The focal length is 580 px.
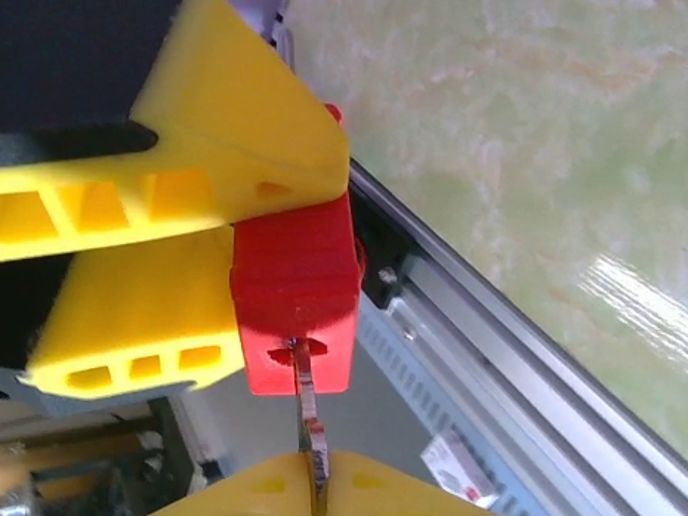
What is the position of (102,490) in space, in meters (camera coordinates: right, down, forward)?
(-1.414, 1.363, 3.280)

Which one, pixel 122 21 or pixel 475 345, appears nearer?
pixel 122 21

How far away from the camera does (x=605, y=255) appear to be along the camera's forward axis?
0.342 m

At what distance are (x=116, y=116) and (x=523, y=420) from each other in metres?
0.378

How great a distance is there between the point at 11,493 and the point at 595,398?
139.48 inches

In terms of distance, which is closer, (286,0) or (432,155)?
(432,155)

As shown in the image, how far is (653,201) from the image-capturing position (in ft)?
1.044

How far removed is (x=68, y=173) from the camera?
76 millimetres

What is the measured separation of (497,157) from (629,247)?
0.110m

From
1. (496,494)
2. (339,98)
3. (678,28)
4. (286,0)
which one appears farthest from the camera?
(286,0)

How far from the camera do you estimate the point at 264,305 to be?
0.088 m

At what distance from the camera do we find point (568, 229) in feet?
1.181

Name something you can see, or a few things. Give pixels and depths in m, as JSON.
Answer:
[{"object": "padlock", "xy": [298, 305], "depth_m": 0.088}]

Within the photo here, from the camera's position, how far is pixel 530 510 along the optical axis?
1.280ft

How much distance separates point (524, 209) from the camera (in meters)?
0.387

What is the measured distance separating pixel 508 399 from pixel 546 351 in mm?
49

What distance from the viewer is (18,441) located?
323.9 cm

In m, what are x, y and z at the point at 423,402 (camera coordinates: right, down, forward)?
(0.064, 0.117, 0.470)
